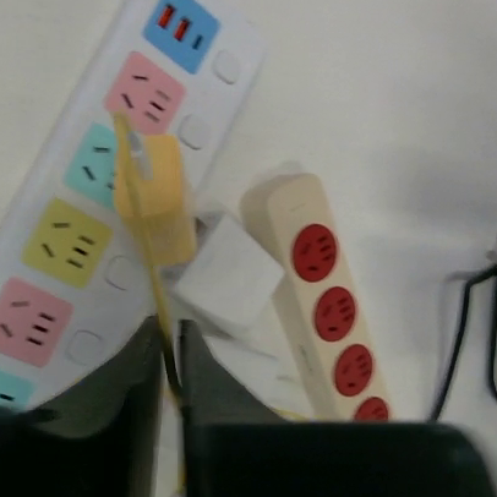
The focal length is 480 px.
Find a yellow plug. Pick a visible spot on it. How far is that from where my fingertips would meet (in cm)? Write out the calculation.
Where the fingertips would meet: at (171, 328), depth ≈ 14.9 cm
Yellow plug: at (152, 163), depth ≈ 20.2 cm
Forward = object depth − fingertip depth = 20.2 − 14.9 = 5.3 cm
Right of the fingertips ≈ -1.0 cm
Down from the fingertips ≈ -6.3 cm
Distance = √(forward² + right² + down²) = √(5.3² + (-1.0)² + (-6.3)²) = 8.3 cm
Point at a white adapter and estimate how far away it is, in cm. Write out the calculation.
Position in the image: (231, 279)
Opposite edges: (198, 312), (250, 237)
Span in pixels = √((250 − 198)² + (312 − 237)²) = 91 px
Real span ≈ 5.3 cm
Distance = focal length × real span ÷ span in pixels = 480 × 5.3 ÷ 91 = 28.0 cm
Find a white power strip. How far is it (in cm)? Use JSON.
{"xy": [54, 301], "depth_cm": 23.0}
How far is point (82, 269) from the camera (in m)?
0.235
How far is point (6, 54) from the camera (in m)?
0.237
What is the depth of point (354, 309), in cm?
32.0
